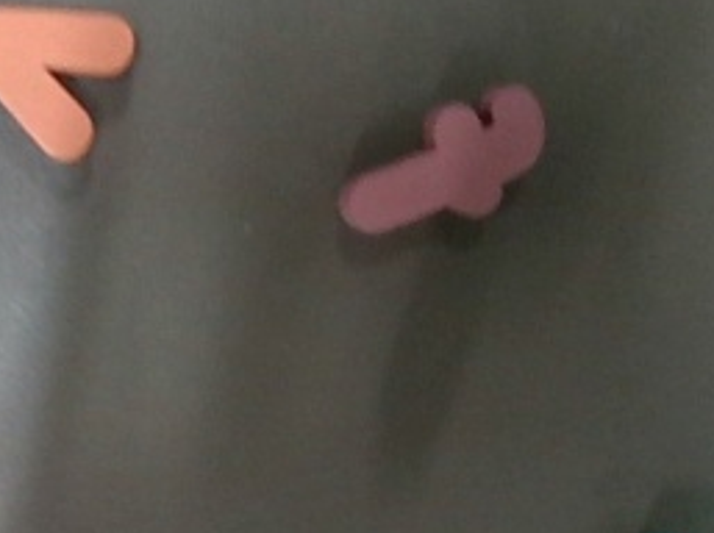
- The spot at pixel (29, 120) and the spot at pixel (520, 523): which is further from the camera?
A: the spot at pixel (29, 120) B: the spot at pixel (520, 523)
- B
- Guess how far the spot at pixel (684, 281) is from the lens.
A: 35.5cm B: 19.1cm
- B
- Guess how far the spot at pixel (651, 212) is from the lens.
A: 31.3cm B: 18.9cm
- B
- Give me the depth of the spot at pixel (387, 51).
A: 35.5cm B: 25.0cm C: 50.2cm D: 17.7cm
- D
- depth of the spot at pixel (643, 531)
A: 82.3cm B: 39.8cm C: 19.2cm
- C
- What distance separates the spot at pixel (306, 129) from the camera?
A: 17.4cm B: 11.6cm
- A
